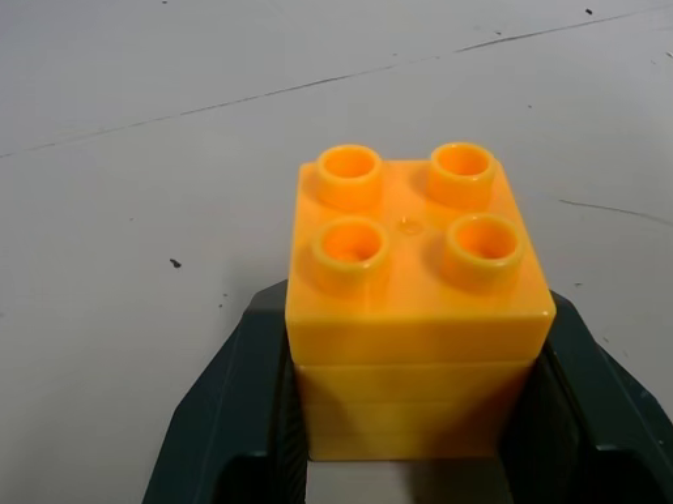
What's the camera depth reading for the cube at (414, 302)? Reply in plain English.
The estimated depth of the cube at (414, 302) from the camera is 64 mm.
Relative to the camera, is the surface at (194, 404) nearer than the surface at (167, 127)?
Yes
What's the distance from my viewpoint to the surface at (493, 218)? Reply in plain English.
The surface at (493, 218) appears at a camera distance of 69 mm.
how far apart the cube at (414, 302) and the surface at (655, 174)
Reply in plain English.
A straight line from the cube at (414, 302) to the surface at (655, 174) would be 102 mm long.
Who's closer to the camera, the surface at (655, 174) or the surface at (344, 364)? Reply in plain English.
Comparing how far the surface at (655, 174) and the surface at (344, 364) are from the camera, the nearer is the surface at (344, 364).
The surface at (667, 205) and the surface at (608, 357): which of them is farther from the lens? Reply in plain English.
Ranking the surface at (667, 205) and the surface at (608, 357) by depth, the farther comes out as the surface at (667, 205).
